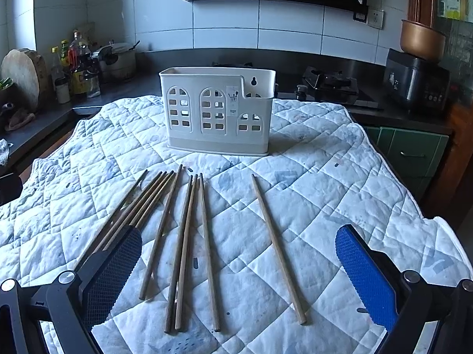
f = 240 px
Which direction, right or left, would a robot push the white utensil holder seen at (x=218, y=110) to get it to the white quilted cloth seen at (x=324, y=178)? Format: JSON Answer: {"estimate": "right"}
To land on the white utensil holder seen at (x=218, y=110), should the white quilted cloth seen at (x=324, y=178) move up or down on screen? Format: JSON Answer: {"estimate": "up"}
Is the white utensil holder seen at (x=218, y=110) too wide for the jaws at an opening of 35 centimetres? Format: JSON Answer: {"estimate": false}
